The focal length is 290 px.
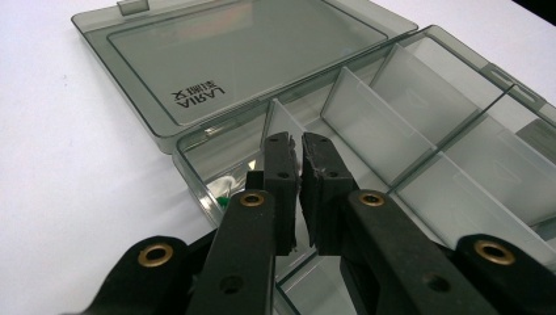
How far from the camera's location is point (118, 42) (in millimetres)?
181

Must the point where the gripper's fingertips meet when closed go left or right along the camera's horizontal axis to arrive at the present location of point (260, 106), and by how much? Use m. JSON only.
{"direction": "left", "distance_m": 0.018}

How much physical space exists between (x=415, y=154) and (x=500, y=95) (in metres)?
0.088

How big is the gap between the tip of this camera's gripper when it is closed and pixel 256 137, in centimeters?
5.9

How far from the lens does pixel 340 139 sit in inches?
6.97

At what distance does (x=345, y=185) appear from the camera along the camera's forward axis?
8.1 centimetres

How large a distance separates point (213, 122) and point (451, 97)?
135 millimetres

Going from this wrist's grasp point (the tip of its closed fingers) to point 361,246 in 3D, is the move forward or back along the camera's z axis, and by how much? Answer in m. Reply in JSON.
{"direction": "back", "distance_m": 0.045}

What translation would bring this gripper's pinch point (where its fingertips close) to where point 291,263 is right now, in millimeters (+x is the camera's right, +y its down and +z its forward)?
(-4, 47, 20)

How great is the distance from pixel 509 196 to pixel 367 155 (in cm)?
8.1

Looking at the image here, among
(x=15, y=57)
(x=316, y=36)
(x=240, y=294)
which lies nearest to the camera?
(x=240, y=294)

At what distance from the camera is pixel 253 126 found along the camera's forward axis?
165mm

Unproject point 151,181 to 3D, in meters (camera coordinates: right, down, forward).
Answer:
(-0.064, 0.012, 0.143)

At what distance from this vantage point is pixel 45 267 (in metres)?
0.115

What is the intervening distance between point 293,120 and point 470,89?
0.138 metres

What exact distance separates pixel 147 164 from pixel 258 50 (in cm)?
11.2

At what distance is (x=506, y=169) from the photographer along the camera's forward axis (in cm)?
15.4

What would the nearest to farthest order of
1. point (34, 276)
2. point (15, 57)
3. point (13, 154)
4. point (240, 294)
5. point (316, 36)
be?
point (240, 294), point (34, 276), point (13, 154), point (15, 57), point (316, 36)

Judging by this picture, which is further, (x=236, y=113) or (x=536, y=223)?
(x=536, y=223)

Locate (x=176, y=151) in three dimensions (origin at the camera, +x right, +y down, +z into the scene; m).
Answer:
(-0.039, -0.002, 0.109)

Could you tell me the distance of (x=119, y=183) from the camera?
0.140m

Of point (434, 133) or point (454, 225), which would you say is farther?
point (434, 133)

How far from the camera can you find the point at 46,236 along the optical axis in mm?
121

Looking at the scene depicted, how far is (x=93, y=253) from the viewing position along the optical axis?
12.0 cm

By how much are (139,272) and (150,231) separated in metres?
0.082

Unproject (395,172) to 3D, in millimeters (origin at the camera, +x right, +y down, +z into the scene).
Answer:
(64, 8, 155)

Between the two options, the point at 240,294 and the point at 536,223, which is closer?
the point at 240,294
